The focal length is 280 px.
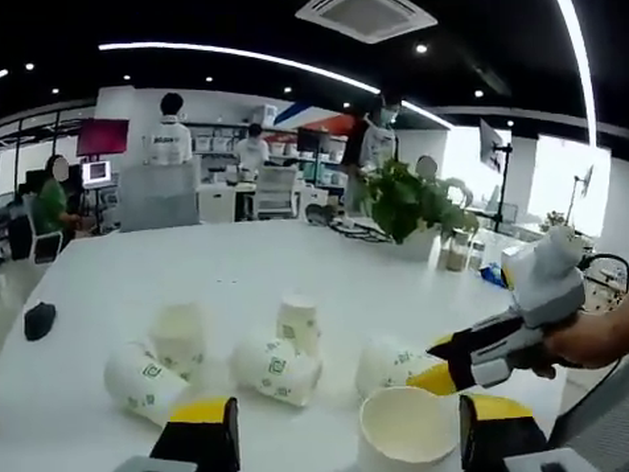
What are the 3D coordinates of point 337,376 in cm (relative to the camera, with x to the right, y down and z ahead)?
(2.6, 17.4, 31.8)

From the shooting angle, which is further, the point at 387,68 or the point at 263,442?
the point at 387,68

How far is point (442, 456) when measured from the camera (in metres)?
0.118

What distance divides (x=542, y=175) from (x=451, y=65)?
293.8 centimetres

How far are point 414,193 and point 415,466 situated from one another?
2.420ft

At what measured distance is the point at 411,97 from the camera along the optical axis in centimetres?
513.5

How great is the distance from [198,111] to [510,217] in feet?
19.519

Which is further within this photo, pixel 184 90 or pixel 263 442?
pixel 184 90

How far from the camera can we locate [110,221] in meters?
3.711

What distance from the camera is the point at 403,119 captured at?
20.858 feet

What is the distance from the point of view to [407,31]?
2.092 meters

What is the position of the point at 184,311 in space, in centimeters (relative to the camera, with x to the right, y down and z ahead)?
(-15.0, 8.0, 28.5)

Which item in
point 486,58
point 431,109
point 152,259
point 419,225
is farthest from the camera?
point 431,109

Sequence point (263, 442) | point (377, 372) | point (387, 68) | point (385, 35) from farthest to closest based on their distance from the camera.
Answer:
point (387, 68) → point (385, 35) → point (377, 372) → point (263, 442)

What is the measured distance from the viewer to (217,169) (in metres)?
5.058

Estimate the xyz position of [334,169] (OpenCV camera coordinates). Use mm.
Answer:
(438, -1497, 6198)

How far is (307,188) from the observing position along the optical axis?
344.6 cm

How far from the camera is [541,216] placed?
4.148 m

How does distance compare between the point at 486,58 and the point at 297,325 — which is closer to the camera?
the point at 297,325

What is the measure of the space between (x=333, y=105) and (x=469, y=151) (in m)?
3.334

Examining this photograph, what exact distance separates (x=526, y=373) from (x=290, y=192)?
311.7 centimetres

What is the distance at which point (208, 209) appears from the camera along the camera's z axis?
9.166 ft

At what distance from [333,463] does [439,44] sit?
413.3cm
